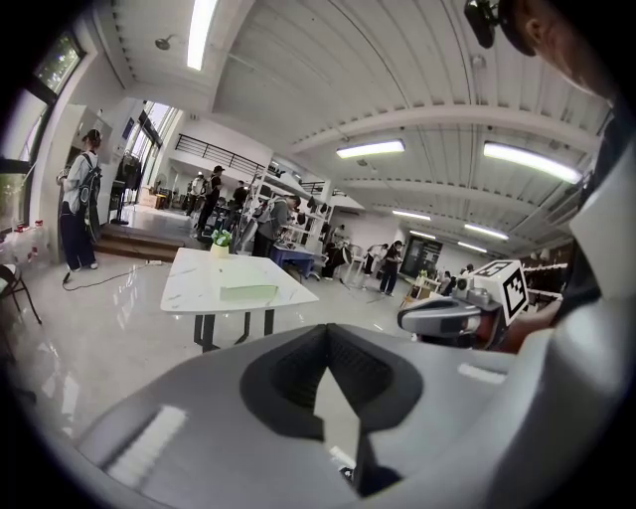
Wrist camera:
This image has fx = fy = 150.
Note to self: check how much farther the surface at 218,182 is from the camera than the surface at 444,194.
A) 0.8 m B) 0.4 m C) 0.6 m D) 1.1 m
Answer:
B) 0.4 m
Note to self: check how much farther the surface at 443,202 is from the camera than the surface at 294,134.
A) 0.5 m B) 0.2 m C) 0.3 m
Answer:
A) 0.5 m
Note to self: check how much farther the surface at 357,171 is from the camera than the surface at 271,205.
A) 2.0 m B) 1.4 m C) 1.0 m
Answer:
B) 1.4 m
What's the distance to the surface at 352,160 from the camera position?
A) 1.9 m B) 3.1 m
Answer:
B) 3.1 m
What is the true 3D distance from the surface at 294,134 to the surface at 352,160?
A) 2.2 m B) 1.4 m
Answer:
B) 1.4 m
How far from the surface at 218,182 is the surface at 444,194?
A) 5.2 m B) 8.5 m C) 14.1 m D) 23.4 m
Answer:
A) 5.2 m
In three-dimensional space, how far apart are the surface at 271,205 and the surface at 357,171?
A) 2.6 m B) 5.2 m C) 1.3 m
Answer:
A) 2.6 m
